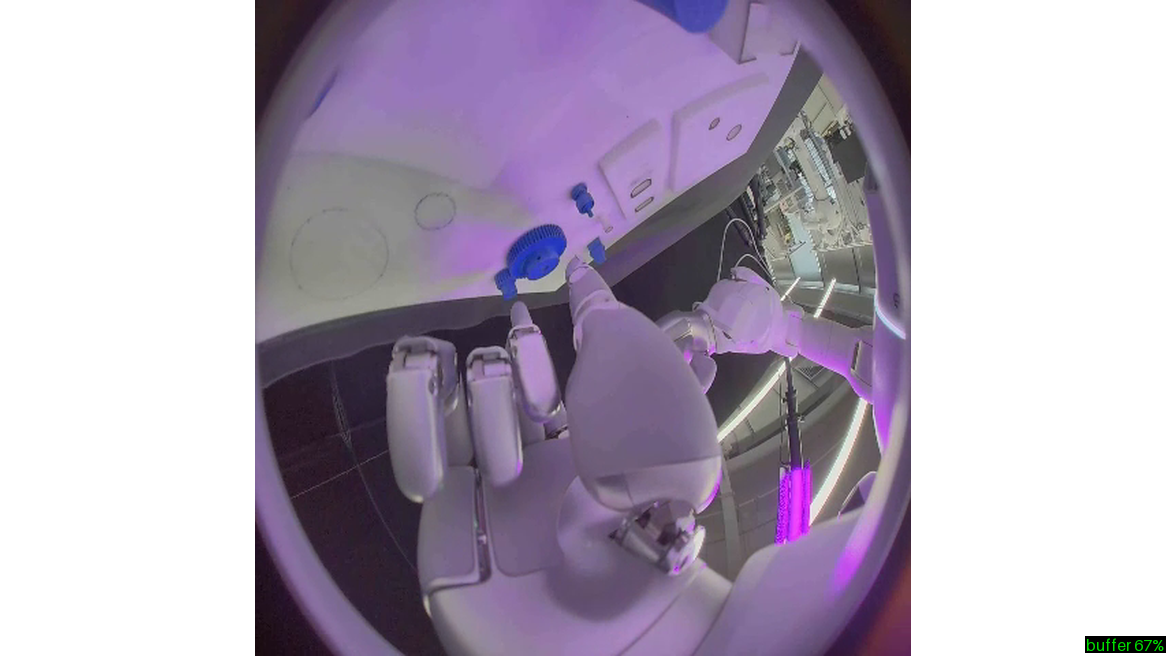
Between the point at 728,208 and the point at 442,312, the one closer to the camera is the point at 442,312.
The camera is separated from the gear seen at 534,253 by 155 millimetres.
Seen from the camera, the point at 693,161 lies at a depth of 140 millimetres.
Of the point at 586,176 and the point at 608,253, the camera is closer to the point at 586,176.
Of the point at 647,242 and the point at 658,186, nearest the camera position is the point at 658,186.
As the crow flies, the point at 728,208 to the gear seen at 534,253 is 778 millimetres.
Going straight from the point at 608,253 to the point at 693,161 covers 194 millimetres.
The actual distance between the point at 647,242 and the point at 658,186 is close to 249 millimetres.
